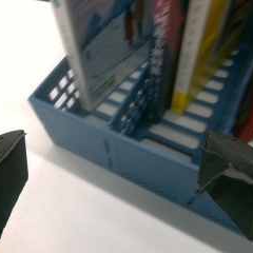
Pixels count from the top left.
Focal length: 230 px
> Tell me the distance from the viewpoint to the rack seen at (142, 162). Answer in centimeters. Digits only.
19.6
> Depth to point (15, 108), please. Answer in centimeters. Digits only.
31.1
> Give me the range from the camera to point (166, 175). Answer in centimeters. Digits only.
19.5
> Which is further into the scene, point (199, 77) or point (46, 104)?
point (199, 77)
